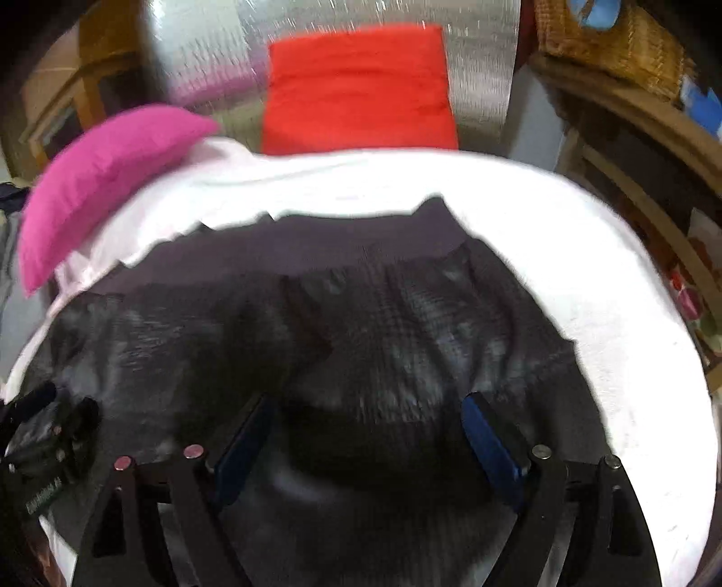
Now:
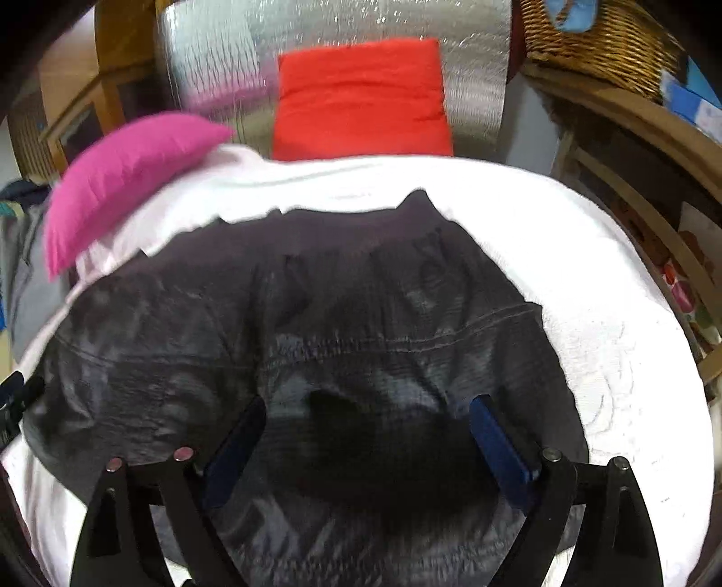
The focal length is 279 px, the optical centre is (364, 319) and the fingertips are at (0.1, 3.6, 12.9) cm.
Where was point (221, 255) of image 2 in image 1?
[205, 270]
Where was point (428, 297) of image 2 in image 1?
[456, 332]
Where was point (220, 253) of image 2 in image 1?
[204, 268]
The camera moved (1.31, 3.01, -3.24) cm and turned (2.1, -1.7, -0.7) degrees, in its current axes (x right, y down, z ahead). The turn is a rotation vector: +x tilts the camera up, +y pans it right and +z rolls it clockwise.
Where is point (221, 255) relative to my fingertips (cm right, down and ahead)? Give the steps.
Match in image 1: (205, 270)
Lens distortion: too large to triangulate
Estimated depth: about 25.1 cm
Right of the camera: about -14.5 cm
Down from the camera: about -6.5 cm
From the fingertips = (right, down, depth) - fingertips = (-14.5, -6.5, 25.1) - (0.1, 3.6, 12.9) = (-14.6, -10.1, 12.2) cm
Between the fingers? no
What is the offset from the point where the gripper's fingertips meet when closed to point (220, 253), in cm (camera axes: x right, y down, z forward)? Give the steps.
Match in image 1: (204, 268)
Lens distortion: too large to triangulate
Estimated depth: about 25.3 cm
Right of the camera: about -14.8 cm
Down from the camera: about -6.9 cm
From the fingertips = (right, down, depth) - fingertips = (-14.8, -6.9, 25.3) - (0.1, 3.6, 12.9) = (-14.9, -10.5, 12.4) cm
Between the fingers? no
